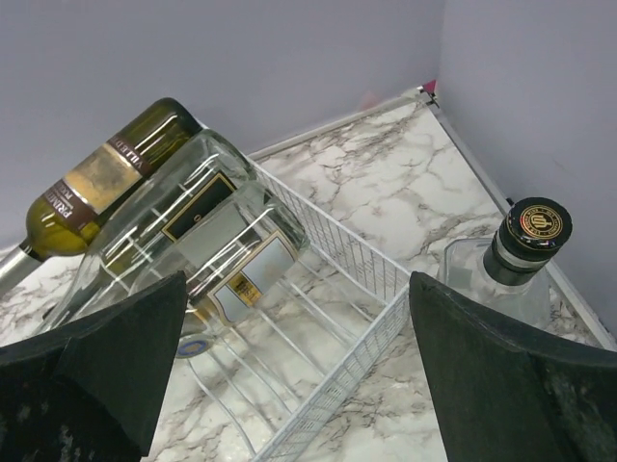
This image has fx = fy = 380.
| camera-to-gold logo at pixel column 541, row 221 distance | 177 millimetres |
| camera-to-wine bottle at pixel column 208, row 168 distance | 364 millimetres |
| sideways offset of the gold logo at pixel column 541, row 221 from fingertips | 114 millimetres to the right |
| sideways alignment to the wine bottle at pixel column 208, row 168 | 92 millimetres to the left |
